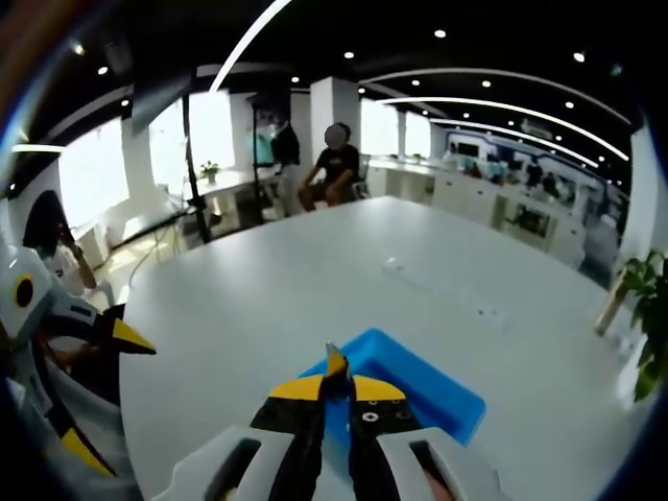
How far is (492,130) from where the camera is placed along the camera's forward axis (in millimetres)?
3409

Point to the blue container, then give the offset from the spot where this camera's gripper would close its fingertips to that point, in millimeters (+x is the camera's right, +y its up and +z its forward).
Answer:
(444, 395), offset (115, -80, 69)

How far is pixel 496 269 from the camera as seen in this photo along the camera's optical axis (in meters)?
0.467

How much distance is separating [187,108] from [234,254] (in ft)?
2.223

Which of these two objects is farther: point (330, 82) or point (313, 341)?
point (330, 82)

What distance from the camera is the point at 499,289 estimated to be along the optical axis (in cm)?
39.8

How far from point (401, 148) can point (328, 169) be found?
3530 millimetres

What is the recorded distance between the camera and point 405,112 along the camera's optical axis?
411.7 cm

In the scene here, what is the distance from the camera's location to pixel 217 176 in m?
2.665

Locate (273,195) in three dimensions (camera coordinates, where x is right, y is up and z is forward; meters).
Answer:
(-0.628, 0.721, 2.081)

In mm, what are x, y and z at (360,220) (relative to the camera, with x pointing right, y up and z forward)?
(83, 161, 751)

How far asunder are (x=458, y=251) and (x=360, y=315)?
0.385 metres

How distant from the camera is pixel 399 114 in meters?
4.078

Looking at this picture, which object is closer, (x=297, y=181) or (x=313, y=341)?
(x=313, y=341)

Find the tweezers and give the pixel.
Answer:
(334, 361)

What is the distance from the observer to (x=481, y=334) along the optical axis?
0.299 m

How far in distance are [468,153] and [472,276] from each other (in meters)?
4.416

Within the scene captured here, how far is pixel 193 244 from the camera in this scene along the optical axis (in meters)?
1.865

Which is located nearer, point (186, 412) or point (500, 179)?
point (186, 412)

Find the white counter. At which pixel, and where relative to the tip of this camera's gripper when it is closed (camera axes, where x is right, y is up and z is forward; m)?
(262,293), offset (-0.146, 0.011, 0.281)
